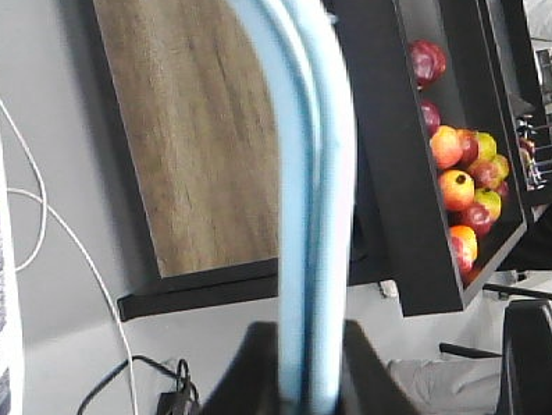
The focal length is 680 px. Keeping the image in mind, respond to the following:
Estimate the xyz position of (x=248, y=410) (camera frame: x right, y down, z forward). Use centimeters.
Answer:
(-0.3, 2.5, 8.4)

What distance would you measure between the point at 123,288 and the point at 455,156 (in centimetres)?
72.0

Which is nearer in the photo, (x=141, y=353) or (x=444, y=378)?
(x=141, y=353)

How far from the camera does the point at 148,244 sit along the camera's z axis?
1.454m

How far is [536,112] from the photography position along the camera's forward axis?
2.202 m

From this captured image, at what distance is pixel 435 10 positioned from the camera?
1.483m

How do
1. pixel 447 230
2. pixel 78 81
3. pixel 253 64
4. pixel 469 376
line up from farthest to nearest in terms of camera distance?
1. pixel 469 376
2. pixel 78 81
3. pixel 253 64
4. pixel 447 230

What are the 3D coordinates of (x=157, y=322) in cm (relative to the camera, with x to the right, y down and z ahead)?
(-25.5, 24.9, 150.8)

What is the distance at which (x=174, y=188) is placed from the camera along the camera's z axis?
1335mm

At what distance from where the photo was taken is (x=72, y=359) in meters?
1.314

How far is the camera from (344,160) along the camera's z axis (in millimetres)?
89

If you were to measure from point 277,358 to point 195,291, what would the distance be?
4.091 feet

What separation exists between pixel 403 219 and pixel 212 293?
16.67 inches

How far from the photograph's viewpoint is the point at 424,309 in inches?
41.87

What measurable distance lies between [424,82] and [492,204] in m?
0.318

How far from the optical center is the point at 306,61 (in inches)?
3.44

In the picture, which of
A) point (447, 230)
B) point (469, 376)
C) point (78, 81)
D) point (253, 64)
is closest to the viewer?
point (447, 230)

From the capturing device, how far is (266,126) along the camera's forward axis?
121.6 cm

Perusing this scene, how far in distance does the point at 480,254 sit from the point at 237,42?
0.600 metres

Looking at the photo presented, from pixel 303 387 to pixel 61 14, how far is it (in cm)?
144.1

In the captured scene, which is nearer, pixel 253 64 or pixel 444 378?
pixel 253 64

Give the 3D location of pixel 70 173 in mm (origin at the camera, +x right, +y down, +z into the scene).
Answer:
(-399, -66, 1356)
